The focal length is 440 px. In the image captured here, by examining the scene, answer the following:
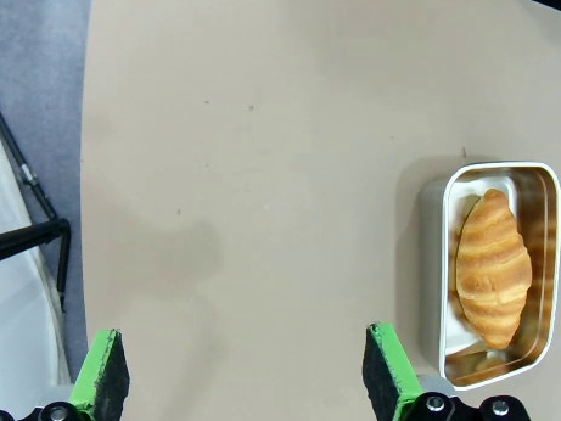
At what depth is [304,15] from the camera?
0.335 m

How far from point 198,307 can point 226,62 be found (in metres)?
0.191

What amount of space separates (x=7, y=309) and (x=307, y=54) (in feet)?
2.937

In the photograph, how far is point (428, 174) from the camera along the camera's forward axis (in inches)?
14.30

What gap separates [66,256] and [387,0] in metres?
1.055

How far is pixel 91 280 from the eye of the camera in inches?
12.51

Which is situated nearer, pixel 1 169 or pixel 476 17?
pixel 476 17

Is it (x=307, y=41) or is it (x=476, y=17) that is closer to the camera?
(x=307, y=41)

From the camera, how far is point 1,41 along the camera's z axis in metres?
1.084

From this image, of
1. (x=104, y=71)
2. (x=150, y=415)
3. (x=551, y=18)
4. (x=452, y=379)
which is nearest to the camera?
(x=104, y=71)

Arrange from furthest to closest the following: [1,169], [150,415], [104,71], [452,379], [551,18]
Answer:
[1,169]
[551,18]
[452,379]
[150,415]
[104,71]

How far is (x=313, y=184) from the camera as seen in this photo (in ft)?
1.132

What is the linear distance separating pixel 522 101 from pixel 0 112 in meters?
1.295

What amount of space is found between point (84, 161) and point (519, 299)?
1.218 feet

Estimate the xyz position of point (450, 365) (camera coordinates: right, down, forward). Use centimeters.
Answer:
(15.6, 14.0, 36.6)

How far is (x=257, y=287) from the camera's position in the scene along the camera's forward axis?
0.342m

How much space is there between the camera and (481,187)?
37.0 centimetres

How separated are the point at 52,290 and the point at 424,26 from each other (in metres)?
1.121

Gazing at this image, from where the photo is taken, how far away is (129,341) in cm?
32.6

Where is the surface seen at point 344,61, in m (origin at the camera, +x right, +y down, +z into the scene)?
(0.053, -0.121, 0.344)

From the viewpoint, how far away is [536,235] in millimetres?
359

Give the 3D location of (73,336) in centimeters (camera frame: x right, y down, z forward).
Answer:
(-58.2, 35.4, 111.8)

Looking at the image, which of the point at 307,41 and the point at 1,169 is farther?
the point at 1,169
